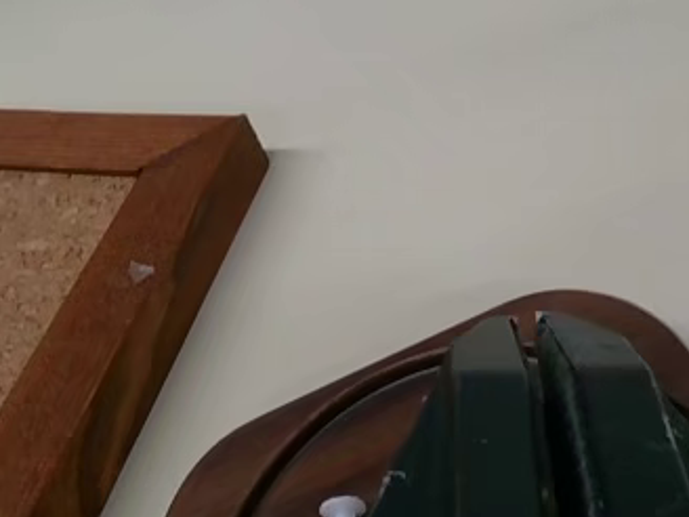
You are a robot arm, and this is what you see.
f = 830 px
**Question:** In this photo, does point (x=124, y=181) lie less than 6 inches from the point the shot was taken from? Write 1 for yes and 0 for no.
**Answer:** 0

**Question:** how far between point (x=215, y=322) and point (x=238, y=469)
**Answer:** About 1.8 inches.

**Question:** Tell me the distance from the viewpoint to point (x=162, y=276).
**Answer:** About 6.8 inches.

